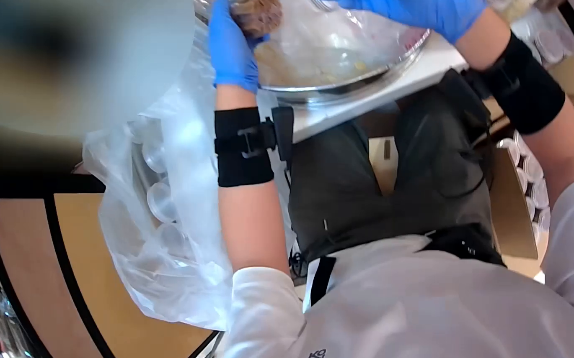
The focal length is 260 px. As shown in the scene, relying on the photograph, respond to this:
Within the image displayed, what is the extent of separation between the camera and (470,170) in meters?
0.401

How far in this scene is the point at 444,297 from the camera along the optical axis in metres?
0.221

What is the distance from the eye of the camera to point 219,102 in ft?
0.986

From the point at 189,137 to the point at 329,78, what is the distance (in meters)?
0.237

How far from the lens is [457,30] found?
6.67 inches

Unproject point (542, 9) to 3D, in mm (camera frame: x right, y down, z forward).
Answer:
(566, -384, 257)

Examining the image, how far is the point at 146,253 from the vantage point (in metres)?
0.332

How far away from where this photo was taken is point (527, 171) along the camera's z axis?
1.345 feet

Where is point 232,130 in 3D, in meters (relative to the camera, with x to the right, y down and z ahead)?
(-0.070, -0.059, 0.317)

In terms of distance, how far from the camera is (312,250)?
1.667 feet

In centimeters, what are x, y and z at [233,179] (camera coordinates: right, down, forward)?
(-6.9, 0.1, 32.6)

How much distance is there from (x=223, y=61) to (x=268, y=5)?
9.2 centimetres

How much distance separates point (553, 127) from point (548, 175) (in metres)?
0.072

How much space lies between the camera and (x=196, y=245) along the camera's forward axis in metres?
0.335

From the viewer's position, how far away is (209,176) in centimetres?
36.6
